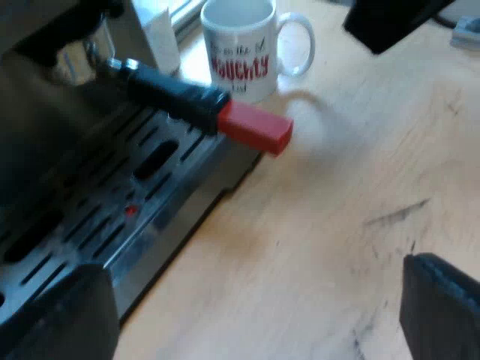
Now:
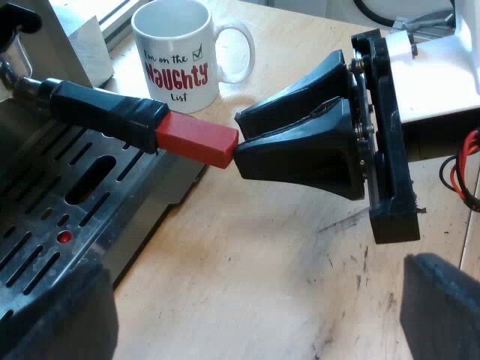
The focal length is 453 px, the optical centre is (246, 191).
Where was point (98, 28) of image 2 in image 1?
[169, 20]
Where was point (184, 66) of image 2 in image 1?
[246, 57]
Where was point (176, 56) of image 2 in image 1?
[240, 47]
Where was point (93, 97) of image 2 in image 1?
[165, 82]
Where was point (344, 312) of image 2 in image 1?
[386, 302]
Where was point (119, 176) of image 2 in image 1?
[181, 158]
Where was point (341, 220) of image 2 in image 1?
[390, 214]
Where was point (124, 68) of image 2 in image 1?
[191, 60]
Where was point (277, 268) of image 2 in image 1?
[323, 256]
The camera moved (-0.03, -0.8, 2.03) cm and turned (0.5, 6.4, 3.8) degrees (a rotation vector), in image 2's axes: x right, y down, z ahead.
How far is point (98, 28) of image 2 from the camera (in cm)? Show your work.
Same point in image 1: (169, 20)
Lens distortion: small
Corrected for the turn = (169, 20) rotated by (-0.5, -6.4, -3.8) degrees = (105, 27)
Shift in x = 105 - 98 = 7 px, too small to triangulate
Depth ≈ 51.0 cm
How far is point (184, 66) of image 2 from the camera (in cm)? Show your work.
Same point in image 1: (246, 57)
Lens distortion: small
Corrected for the turn = (246, 57) rotated by (-0.5, -6.4, -3.8) degrees = (186, 62)
Shift in y = 62 - 66 = -4 px, too small to triangulate
Depth ≈ 46.3 cm
